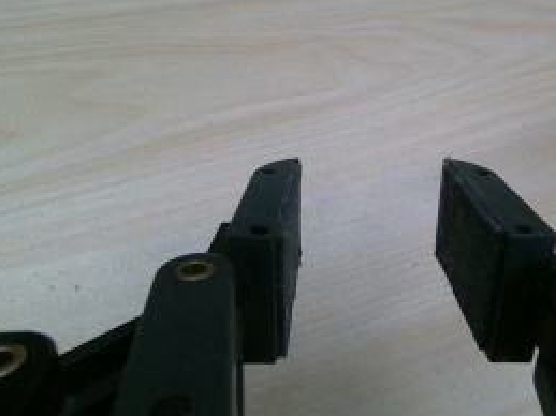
Relative to the camera, is pixel [192, 329] nearer than pixel [284, 316]? (yes/no) Answer: yes
pixel [106, 301] further from lens than pixel [505, 33]
(yes/no) Answer: no
depth of pixel [185, 363] Answer: 2.3in
